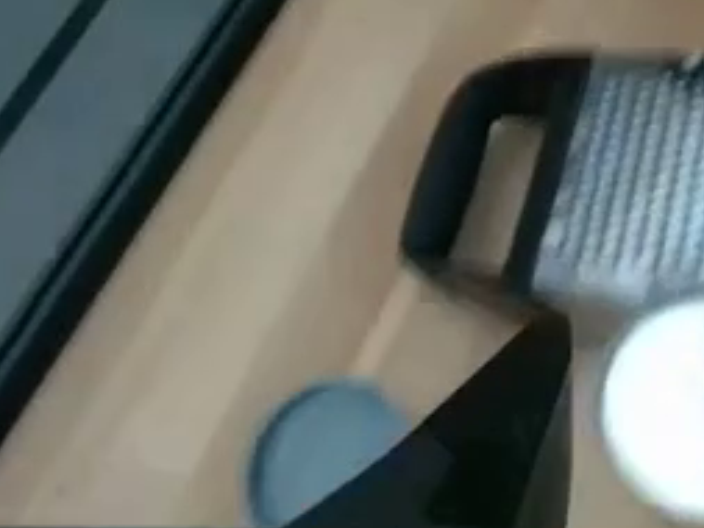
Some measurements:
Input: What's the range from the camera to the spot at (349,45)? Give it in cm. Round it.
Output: 49 centimetres
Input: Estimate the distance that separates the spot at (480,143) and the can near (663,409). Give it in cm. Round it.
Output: 17 centimetres
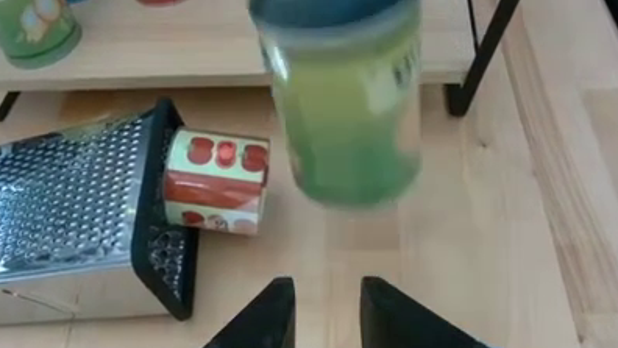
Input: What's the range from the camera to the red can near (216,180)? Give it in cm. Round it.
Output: 29 centimetres
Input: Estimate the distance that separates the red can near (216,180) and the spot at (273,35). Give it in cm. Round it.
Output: 13 centimetres
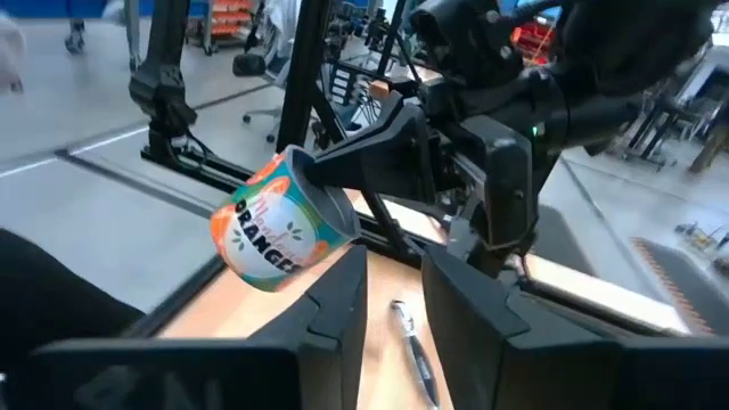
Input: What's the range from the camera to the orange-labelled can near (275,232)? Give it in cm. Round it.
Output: 19 centimetres
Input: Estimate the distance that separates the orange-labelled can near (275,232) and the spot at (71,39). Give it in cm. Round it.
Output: 415 centimetres
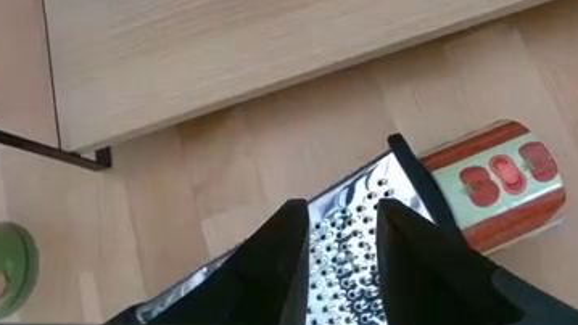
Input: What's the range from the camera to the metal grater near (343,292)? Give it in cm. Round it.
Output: 25 centimetres
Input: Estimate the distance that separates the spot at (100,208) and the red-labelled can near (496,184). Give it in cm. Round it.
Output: 26 centimetres
